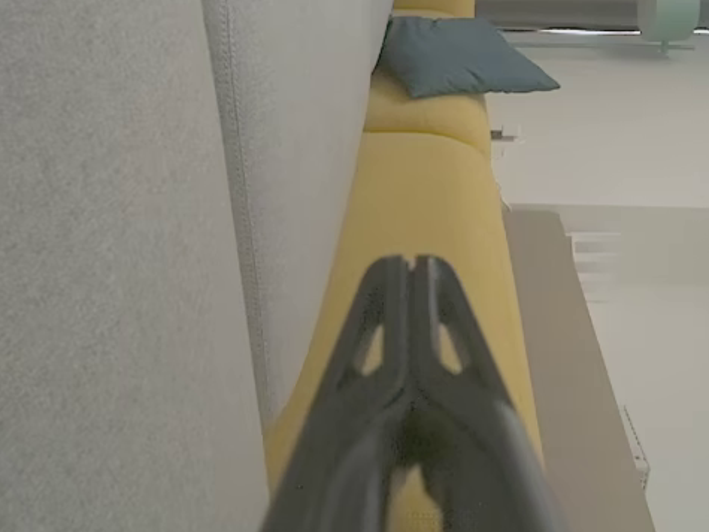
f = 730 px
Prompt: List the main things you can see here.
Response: A sofa, a cushion, a table-like surface, a gripper

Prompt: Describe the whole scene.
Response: The view looks along a sofa with a yellow seat and a light grey back, and the picture appears to be turned on its side. A blue-green cushion lies at the far end, and a flat greyish-brown surface runs alongside the seat. Dark gripper fingers reach in from the bottom, with pale floor or wall areas to the right.

Prompt: Can you tell me whether pixel x=335, y=17 or pixel x=673, y=414 is closer to the camera?
Response: Pixel x=335, y=17

Prompt: Not the pixel distance, the real one: how far is pixel x=494, y=260 from the teal pillow at x=463, y=59 in inches?
Response: 33 inches

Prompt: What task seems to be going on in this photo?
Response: Unclear; the closed gripper is over the sofa

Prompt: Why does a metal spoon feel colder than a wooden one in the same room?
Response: Metal conducts heat away from your hand faster than wood does.

Prompt: Camera distance of pixel x=551, y=203 in inches?
Response: 82 inches

Prompt: Can you tell if the teal pillow at x=463, y=59 is closer to the camera than pixel x=172, y=353? Yes or no?
Response: No

